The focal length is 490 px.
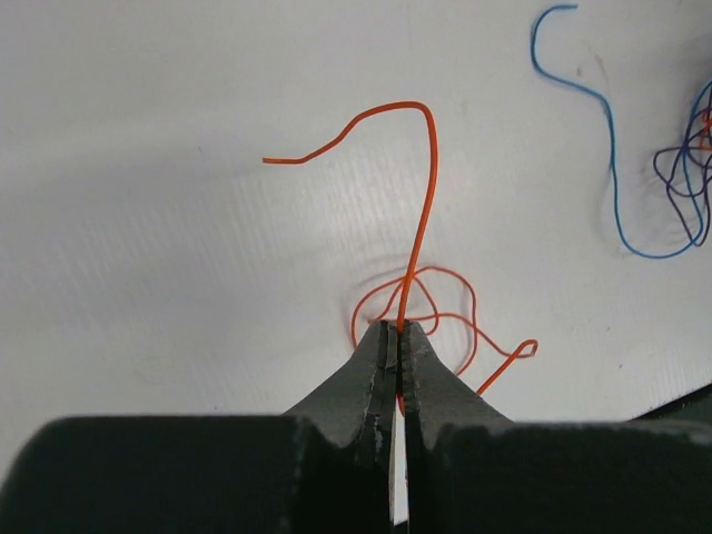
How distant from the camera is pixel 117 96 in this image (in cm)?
24.2

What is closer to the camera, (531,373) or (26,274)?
(26,274)

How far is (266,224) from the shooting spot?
261mm

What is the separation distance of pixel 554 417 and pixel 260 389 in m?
0.190

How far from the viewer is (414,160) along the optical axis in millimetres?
269

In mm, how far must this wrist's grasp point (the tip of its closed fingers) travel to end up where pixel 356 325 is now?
128

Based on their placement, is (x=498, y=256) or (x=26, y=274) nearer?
(x=26, y=274)

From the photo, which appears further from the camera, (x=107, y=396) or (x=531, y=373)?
(x=531, y=373)

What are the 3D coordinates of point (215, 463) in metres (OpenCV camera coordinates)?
(-0.009, 0.013, 0.032)

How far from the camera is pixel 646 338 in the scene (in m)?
0.311

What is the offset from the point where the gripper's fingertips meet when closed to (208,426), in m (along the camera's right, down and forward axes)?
(-0.023, -0.008, -0.114)

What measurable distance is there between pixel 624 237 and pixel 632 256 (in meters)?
0.015

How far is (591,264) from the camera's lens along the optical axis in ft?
0.970

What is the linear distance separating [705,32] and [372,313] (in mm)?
283

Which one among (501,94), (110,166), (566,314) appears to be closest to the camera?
(110,166)

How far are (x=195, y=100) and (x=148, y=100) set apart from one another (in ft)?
0.070

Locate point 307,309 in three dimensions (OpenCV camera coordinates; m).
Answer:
(-0.027, 0.024, 0.270)

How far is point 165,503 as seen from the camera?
0.031m

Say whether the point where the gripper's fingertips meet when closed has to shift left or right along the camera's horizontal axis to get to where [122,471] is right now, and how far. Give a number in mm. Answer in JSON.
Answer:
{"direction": "left", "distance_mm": 28}

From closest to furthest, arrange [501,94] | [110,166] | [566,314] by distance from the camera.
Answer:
[110,166], [501,94], [566,314]

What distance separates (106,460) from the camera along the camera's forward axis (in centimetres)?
3.3

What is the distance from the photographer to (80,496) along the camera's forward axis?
3.2 cm

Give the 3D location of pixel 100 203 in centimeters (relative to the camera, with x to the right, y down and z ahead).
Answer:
(-12.4, -3.1, 24.7)

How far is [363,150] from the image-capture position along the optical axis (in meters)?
0.264

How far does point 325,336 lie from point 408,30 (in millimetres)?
174

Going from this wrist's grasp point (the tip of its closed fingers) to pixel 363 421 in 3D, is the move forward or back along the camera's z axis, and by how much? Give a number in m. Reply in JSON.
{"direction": "back", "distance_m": 0.076}

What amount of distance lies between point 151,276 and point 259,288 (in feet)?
0.175
